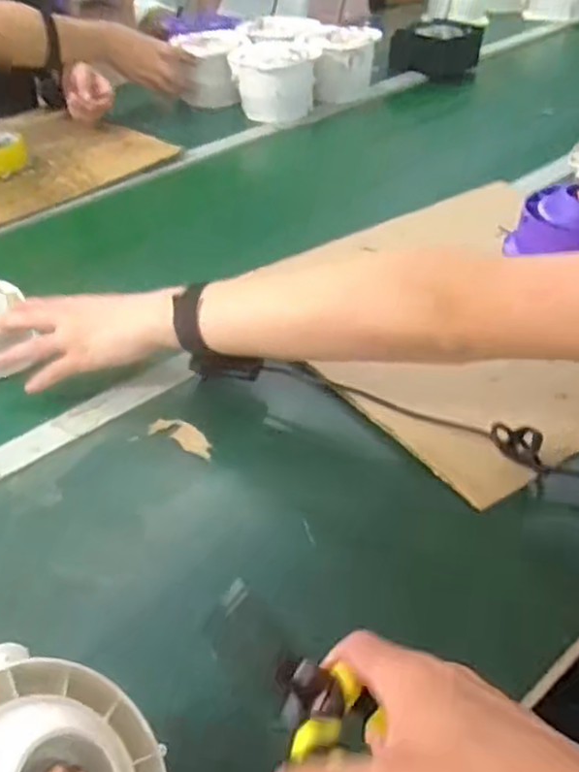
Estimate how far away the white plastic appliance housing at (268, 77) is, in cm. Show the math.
Edge pixels: (228, 57), (317, 57)
True size ≈ 15.3 cm
Size in pixels = 317 - 228 = 89 px
Focal length ≈ 720 px
Distance from the camera = focal length × true size / size in pixels = 720 × 15.3 / 89 = 123.8 cm
